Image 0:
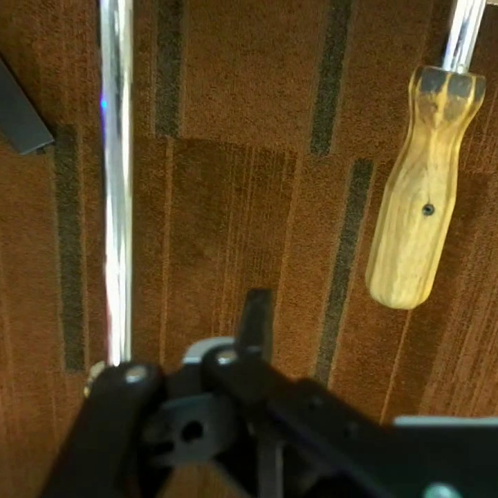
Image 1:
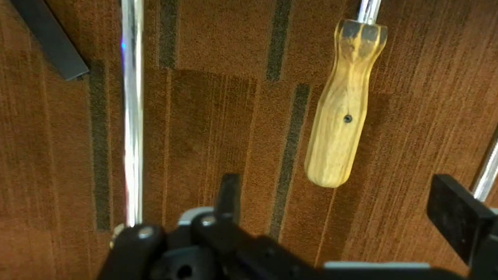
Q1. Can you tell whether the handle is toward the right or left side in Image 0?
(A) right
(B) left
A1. A

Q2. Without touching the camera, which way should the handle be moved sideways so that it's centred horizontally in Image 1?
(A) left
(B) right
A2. A

